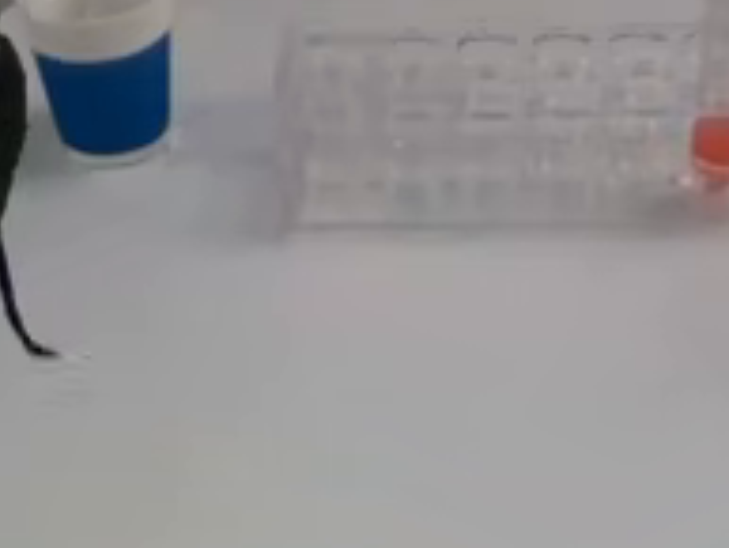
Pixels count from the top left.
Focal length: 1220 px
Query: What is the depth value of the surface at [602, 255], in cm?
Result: The surface at [602, 255] sits about 57.2 cm away.
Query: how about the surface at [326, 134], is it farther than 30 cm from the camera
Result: yes
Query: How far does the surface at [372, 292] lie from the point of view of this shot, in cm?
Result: Its depth is about 55.8 cm.
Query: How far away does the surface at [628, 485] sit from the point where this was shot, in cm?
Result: It's about 47.3 cm away.
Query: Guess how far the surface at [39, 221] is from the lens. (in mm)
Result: Somewhere near 604 mm.
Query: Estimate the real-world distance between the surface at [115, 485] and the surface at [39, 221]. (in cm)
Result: They're about 17.6 cm apart.
